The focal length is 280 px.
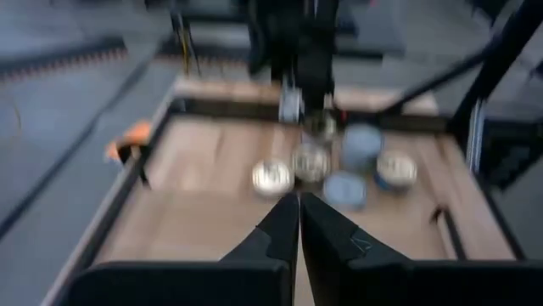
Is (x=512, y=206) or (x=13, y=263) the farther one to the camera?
(x=512, y=206)

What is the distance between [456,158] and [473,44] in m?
3.091

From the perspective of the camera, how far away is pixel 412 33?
305.8 cm

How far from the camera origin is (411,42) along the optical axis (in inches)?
114.58

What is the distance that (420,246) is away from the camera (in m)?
0.331

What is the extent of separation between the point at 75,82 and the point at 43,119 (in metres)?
0.487

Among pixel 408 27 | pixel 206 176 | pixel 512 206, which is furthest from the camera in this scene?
pixel 408 27

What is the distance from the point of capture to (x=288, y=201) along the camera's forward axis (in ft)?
0.314

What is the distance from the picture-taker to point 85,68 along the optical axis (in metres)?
2.472

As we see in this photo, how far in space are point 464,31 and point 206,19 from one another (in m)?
3.454

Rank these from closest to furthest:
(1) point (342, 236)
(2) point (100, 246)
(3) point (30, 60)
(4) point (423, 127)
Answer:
(1) point (342, 236), (2) point (100, 246), (4) point (423, 127), (3) point (30, 60)

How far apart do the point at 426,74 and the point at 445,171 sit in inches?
89.08

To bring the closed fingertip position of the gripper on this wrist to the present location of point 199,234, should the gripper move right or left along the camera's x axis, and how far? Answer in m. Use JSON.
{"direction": "left", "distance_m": 0.103}

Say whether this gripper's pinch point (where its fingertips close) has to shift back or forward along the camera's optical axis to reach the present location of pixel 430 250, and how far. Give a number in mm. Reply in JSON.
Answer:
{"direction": "forward", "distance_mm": 219}

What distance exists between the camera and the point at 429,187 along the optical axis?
1.897 ft

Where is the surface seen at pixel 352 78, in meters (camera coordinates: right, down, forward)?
(0.687, -0.671, 2.395)

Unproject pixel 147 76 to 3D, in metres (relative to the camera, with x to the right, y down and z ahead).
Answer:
(-1.110, -0.695, 2.395)

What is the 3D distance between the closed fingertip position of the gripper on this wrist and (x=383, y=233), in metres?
0.278

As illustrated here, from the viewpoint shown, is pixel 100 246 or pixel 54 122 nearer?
pixel 100 246

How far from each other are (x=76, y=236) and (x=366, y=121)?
1.494 meters

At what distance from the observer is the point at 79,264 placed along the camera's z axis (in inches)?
17.39

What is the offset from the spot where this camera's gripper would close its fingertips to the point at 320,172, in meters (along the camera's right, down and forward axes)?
(0.083, 0.016, 0.445)

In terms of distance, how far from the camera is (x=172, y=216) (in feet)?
1.178

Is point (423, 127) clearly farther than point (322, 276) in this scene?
Yes

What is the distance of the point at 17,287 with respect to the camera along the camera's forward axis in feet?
3.993

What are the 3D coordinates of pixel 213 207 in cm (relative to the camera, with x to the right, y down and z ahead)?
(-8.1, 7.0, 37.0)

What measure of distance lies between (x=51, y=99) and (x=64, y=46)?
0.967m
